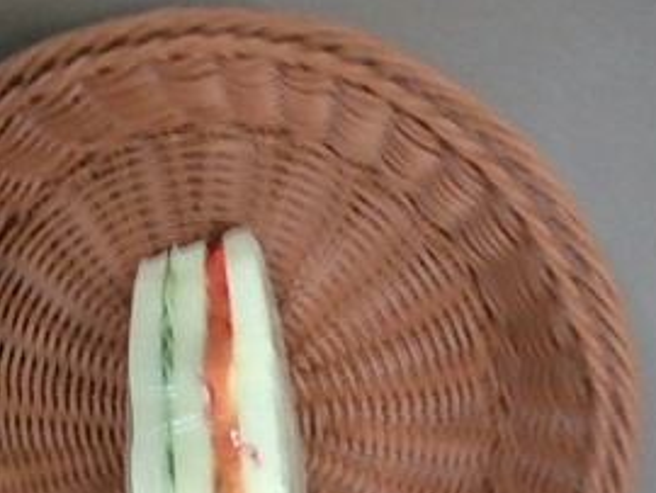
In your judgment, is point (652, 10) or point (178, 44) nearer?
point (178, 44)

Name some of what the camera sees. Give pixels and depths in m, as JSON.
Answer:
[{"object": "sandwich", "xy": [217, 465], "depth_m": 0.287}, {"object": "basket", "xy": [472, 355], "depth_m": 0.360}]

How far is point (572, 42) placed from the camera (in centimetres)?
35.8

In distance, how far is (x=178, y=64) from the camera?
31.8 cm

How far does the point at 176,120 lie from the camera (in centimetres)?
34.1

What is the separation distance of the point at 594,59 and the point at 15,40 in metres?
0.21

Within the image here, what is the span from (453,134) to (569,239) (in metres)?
0.05

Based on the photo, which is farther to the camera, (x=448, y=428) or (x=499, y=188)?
(x=448, y=428)

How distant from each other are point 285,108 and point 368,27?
47 mm

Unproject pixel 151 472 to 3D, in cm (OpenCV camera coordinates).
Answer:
(-5.6, 7.2, 29.2)

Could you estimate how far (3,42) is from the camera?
355 mm

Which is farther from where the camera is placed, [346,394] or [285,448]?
[346,394]

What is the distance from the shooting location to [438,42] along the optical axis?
35.7 cm

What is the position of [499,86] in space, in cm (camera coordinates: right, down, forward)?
(6.0, -5.6, 35.9)

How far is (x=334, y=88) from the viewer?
1.053 ft

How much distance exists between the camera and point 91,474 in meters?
0.36

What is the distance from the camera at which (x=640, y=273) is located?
1.206 ft

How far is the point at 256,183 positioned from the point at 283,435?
0.10 meters
